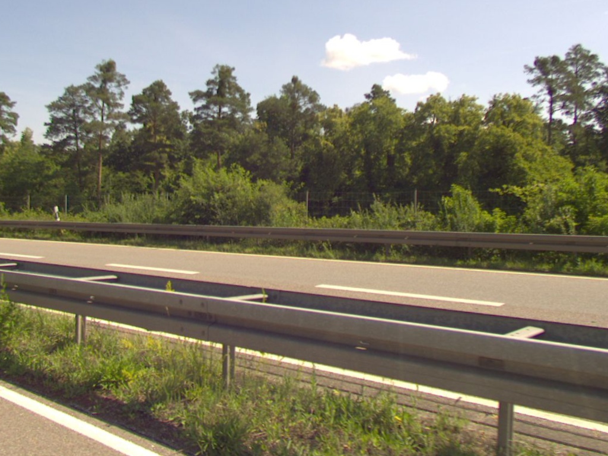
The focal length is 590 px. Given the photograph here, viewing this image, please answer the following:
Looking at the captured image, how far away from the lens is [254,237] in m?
16.4

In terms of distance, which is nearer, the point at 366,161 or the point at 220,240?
the point at 220,240

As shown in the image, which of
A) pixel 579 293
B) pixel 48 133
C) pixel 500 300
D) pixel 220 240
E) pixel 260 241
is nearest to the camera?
pixel 500 300

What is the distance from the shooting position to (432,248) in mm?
14119

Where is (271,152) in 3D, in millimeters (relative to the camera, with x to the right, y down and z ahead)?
(-3477, -7777, 62095)

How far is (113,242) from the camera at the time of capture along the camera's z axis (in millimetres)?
19966

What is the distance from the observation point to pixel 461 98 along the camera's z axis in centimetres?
6028

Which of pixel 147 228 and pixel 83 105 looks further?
pixel 83 105

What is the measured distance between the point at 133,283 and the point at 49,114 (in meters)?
70.7

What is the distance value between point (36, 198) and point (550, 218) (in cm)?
6524

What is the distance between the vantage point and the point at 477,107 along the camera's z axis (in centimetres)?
6003

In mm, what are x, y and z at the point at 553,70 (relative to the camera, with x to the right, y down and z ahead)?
(28905, -17979, 72236)

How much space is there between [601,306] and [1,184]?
77.2 meters

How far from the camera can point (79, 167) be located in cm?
7019

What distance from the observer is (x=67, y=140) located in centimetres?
7108

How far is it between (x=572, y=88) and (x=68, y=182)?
197 feet

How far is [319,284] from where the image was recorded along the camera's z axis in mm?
10142

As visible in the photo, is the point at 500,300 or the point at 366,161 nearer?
the point at 500,300

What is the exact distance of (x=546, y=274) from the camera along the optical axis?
11.4 meters

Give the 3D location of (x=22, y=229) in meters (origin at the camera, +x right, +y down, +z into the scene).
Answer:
(-8.60, 0.05, 17.25)

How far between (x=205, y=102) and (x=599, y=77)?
163ft

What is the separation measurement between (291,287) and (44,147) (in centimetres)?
6892

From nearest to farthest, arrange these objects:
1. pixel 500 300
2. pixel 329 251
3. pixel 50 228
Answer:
pixel 500 300, pixel 329 251, pixel 50 228
